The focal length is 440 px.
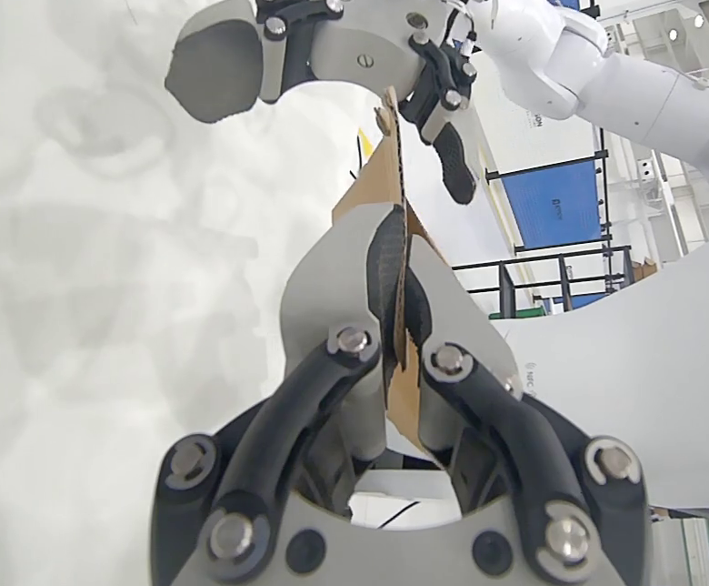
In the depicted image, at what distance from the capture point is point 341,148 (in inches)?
22.08

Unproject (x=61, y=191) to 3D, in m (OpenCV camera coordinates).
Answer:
(-0.164, -0.057, 0.251)

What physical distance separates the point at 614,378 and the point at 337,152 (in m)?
0.41

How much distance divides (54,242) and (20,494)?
0.12m

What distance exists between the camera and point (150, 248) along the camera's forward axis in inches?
11.88

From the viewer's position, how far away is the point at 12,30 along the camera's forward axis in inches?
8.89

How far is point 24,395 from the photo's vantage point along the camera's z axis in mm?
231

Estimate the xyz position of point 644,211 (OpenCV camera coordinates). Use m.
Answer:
(3.262, -0.895, 4.482)

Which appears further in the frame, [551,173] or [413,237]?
[551,173]

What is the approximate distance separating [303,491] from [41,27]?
0.30 m

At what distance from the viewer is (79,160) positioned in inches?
10.22

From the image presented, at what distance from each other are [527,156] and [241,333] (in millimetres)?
3820

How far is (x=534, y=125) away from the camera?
3.38m

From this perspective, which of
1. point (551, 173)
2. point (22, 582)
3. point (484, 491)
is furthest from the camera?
point (551, 173)

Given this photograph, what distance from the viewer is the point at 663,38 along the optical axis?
449.2 centimetres

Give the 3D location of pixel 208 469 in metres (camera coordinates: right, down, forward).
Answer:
(-0.024, 0.029, 0.076)

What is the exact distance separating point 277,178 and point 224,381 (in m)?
0.20

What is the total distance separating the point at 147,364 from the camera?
11.64 inches

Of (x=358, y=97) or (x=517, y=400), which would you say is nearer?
(x=517, y=400)

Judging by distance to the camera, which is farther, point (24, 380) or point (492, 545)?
point (24, 380)

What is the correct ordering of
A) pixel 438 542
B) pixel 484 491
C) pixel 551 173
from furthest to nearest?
pixel 551 173 > pixel 484 491 > pixel 438 542

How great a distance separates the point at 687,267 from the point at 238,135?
0.44 meters

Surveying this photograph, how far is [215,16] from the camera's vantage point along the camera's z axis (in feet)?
0.56
